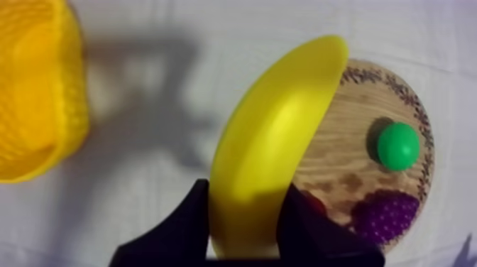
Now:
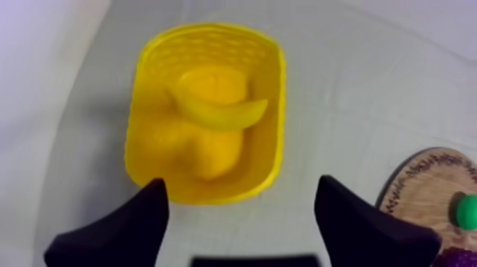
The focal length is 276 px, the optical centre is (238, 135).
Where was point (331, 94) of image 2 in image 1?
[169, 16]
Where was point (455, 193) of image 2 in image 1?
[375, 120]
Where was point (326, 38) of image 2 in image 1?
out of view
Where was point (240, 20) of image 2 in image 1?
out of view
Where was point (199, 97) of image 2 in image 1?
[29, 64]
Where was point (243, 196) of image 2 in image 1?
[39, 175]
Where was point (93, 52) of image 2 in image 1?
out of view
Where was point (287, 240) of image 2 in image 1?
[141, 201]
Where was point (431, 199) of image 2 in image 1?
[336, 130]
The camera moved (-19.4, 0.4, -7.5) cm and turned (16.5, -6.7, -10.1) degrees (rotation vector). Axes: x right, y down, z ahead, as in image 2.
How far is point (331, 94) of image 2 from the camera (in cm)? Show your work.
Match in image 1: (169, 16)
Lens distortion: too large to triangulate
Estimated depth ≈ 45.9 cm
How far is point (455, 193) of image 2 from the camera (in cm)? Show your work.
Match in image 1: (375, 120)
Lens distortion: too large to triangulate
Estimated depth ≈ 41.3 cm
